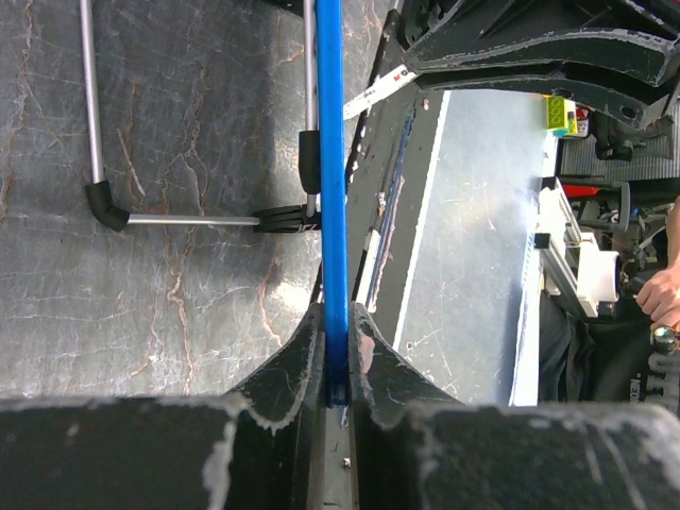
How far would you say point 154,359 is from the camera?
245 millimetres

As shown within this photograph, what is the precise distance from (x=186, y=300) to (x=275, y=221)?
0.075m

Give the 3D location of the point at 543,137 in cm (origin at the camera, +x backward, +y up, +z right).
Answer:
(-84.4, 21.7, 37.6)

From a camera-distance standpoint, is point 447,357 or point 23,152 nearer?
point 23,152

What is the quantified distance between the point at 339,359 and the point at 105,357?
17.3 cm

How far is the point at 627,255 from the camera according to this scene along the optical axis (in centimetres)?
98.8

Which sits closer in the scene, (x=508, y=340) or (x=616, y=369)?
(x=508, y=340)

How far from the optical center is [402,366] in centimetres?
9.5

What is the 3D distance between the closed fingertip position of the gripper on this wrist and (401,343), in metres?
0.307

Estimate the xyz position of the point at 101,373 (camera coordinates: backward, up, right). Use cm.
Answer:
(-22.3, -5.8, -11.6)

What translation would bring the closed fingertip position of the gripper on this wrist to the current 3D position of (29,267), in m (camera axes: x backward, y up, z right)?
(-0.050, 0.014, -0.134)

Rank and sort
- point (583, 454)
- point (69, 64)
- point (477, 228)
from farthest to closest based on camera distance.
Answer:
point (477, 228) → point (69, 64) → point (583, 454)

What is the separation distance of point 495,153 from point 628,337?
641 millimetres

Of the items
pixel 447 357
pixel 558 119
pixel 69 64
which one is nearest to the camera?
pixel 69 64

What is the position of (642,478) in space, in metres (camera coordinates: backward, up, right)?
(-0.033, -0.016, 0.022)

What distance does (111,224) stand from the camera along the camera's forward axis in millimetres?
221

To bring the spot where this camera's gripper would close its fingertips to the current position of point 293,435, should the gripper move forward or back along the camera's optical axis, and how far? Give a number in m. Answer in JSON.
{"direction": "back", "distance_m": 0.091}

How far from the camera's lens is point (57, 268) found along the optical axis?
20.8 cm

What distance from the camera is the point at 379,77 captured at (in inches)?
16.31

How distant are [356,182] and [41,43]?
0.784ft

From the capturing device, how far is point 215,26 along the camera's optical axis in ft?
0.900

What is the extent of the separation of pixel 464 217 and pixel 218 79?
1.212 feet

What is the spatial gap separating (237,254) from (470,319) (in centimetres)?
37.5

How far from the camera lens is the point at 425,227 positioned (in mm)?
482

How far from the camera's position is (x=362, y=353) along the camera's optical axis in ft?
0.332

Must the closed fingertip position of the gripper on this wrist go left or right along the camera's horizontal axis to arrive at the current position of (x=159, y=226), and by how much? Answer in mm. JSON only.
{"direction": "left", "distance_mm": 96}

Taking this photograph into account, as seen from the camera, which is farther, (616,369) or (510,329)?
(616,369)
